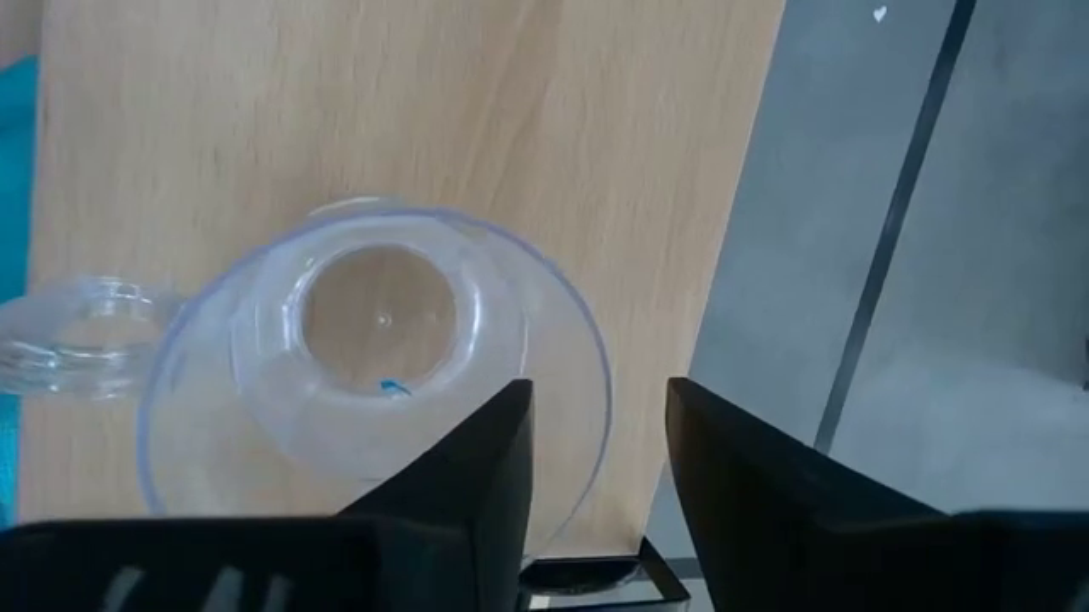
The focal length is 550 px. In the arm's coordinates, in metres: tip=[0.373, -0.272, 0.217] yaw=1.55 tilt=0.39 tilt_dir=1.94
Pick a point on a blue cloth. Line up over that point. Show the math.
Blue cloth: pixel (17, 138)
Going straight down, the gripper lands at: (508, 319)
Offset right in the picture: about -0.167 m
Offset up in the picture: about 0.060 m
Picture right, in the arm's axes = (cos(yaw), sin(yaw)) = (cos(1.55), sin(1.55)) = (0.021, 1.000)
Picture up, in the arm's axes = (-sin(yaw), cos(yaw)) = (-1.000, 0.021)
Move = offset right * picture right + offset up * picture up = -0.167 * (0.021, 1.000) + 0.060 * (-1.000, 0.021) = (-0.064, -0.166) m
Target = tip + move = (0.373, -0.272) + (-0.064, -0.166) = (0.309, -0.438) m
Distance to move = sqrt((-0.064)^2 + (-0.166)^2) = 0.178 m
Lined up before the move (within 0.02 m)? 0.178 >= 0.02, so no
